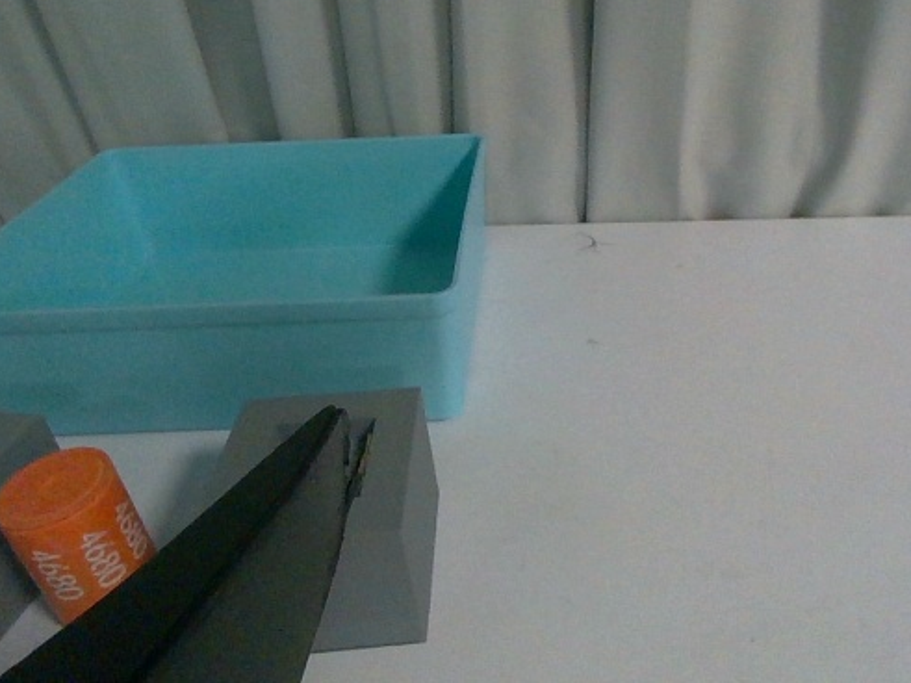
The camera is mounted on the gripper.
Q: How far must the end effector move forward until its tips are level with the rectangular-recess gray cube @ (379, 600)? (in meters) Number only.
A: 0.128
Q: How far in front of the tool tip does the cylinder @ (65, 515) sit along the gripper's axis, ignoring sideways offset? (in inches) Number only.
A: 5.4
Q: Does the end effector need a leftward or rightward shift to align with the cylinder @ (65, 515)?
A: left
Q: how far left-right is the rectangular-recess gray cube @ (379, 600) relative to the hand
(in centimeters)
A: 8.8 to the left
